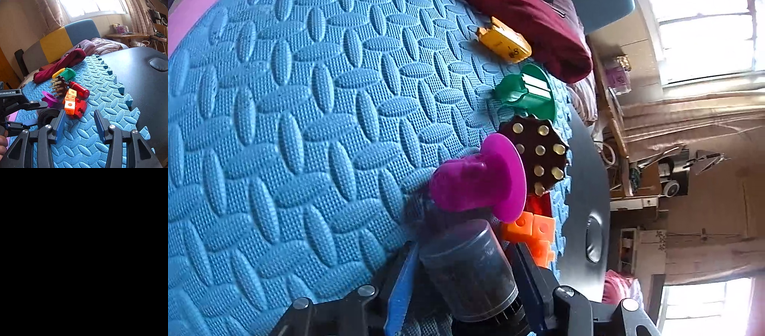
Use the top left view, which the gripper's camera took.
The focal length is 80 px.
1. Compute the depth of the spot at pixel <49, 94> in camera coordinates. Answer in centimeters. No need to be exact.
22
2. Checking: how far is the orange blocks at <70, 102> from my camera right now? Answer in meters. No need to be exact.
0.15
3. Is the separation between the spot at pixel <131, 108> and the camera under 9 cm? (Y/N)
N.
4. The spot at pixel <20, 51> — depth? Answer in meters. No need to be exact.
0.91
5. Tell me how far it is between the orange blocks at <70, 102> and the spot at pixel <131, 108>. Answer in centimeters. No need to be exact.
14
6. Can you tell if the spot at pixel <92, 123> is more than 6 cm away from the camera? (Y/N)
Y.
